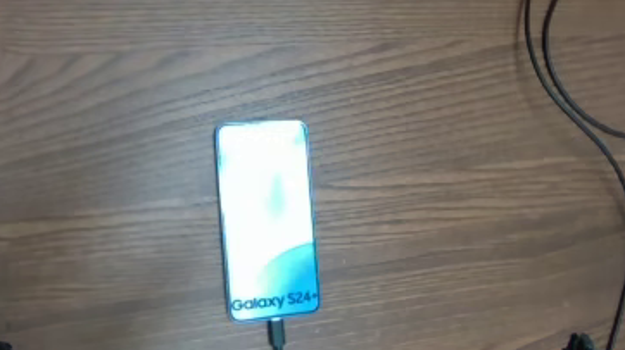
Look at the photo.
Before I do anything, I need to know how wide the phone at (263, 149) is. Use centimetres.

roughly 7.3 cm

